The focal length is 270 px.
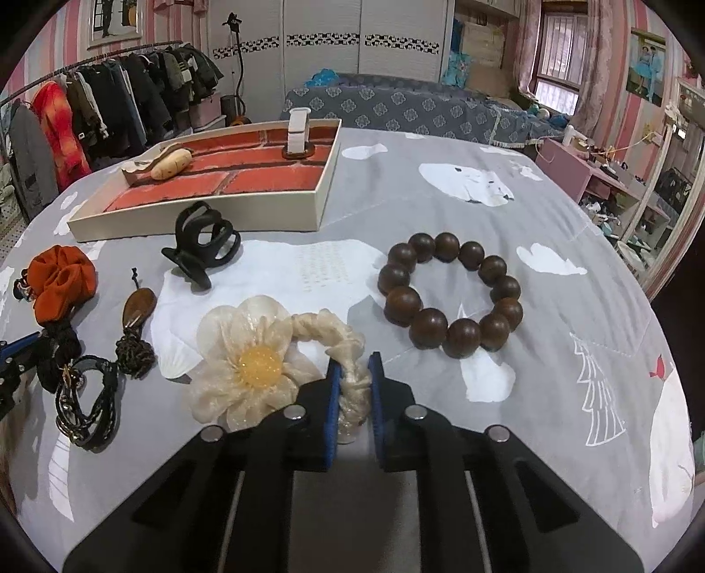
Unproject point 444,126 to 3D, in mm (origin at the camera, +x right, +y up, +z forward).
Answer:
(534, 951, 1320)

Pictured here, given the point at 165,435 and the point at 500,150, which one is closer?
the point at 165,435

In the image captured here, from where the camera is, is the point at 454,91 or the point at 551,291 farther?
the point at 454,91

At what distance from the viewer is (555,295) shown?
156 millimetres

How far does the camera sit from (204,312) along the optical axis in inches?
5.77

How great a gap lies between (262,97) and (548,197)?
3.597 meters

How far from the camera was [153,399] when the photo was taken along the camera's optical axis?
10.7 cm

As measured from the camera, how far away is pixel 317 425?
0.072 m

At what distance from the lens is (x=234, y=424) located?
93mm

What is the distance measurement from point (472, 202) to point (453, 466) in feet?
0.791

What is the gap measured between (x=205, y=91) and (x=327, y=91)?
1.511 metres

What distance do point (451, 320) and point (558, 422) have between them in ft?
0.288

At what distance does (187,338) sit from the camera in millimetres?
134

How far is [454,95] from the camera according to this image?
2365 mm

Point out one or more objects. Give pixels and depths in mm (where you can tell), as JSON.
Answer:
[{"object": "dark brown wooden bead bracelet", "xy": [450, 295]}, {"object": "blue patterned sofa", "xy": [397, 110], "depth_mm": 1274}]

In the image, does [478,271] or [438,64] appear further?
[438,64]

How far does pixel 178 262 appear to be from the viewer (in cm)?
14.8

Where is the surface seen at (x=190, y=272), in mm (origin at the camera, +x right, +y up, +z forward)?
(-102, 11, 149)
